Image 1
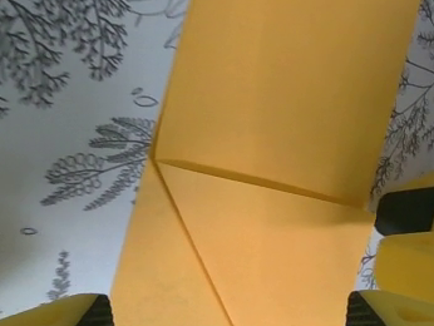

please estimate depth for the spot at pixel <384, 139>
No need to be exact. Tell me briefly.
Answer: About 7 in from the camera.
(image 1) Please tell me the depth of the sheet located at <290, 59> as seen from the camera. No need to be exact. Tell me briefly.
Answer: 6 in, roughly.
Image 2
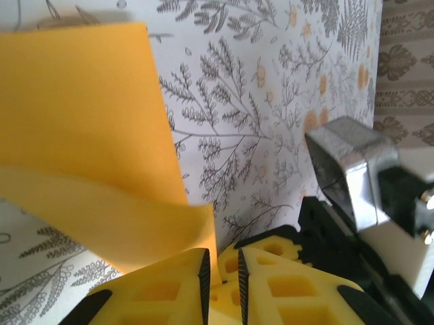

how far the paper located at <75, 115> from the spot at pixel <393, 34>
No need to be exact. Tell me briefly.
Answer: It's about 24 in.
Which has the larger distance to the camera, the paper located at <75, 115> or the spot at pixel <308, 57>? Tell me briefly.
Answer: The more distant is the spot at pixel <308, 57>.
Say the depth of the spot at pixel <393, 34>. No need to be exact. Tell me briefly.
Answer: I'd estimate 20 in.
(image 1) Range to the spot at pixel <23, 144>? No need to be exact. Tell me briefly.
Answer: Around 4 in.
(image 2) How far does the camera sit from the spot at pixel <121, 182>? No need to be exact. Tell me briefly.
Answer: It's roughly 4 in from the lens.
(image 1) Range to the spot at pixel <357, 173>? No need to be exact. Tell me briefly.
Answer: I'd estimate 7 in.
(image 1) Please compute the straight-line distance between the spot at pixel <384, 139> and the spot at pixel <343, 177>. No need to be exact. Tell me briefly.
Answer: Around 1 in.
